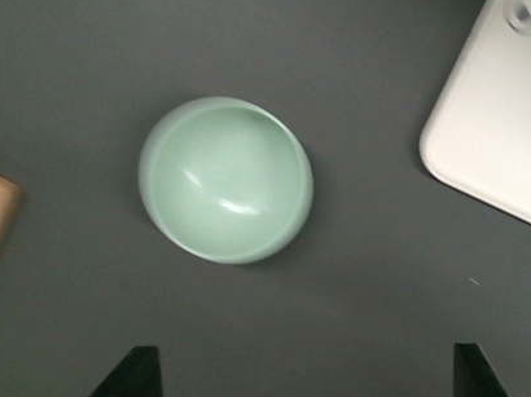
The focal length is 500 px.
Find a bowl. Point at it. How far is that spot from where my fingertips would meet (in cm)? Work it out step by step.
Where the fingertips would meet: pixel (309, 377), depth ≈ 16.4 cm
Bowl: pixel (227, 181), depth ≈ 45.4 cm
Forward = object depth − fingertip depth = 45.4 − 16.4 = 29.0 cm
Right of the fingertips ≈ -9.2 cm
Down from the fingertips ≈ -6.8 cm
Total distance = √(forward² + right² + down²) = √(29.0² + (-9.2)² + (-6.8)²) = 31.2 cm
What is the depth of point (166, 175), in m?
0.433
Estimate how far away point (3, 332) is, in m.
0.473
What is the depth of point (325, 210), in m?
0.478
